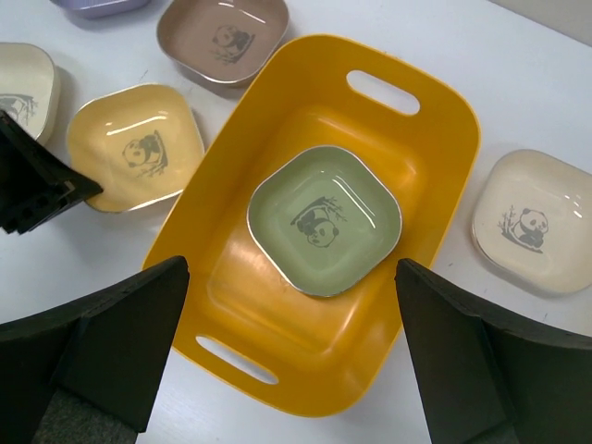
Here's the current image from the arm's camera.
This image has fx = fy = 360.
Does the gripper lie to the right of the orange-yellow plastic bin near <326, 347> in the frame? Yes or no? No.
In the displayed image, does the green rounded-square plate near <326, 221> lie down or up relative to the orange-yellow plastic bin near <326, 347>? Up.
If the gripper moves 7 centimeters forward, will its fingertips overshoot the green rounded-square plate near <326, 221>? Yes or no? No.
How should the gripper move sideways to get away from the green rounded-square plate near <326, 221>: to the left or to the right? Left.
